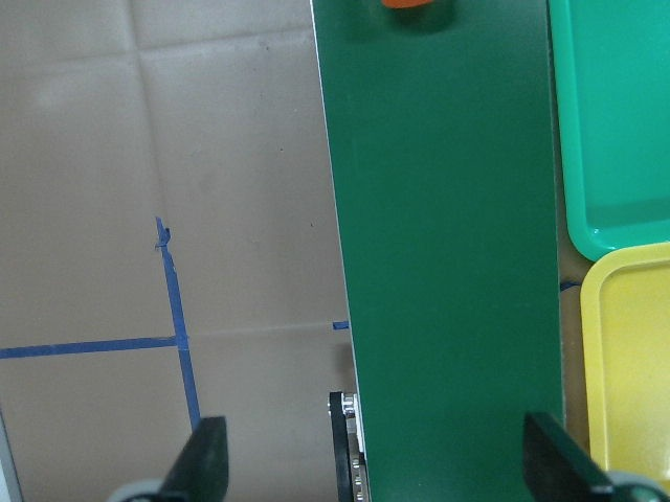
Query: Please give the horizontal and the vertical move that line up the jaws with the yellow tray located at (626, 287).
1) 23 centimetres to the right and 1 centimetre up
2) 23 centimetres to the left and 1 centimetre up
Result: 1) 23 centimetres to the right and 1 centimetre up
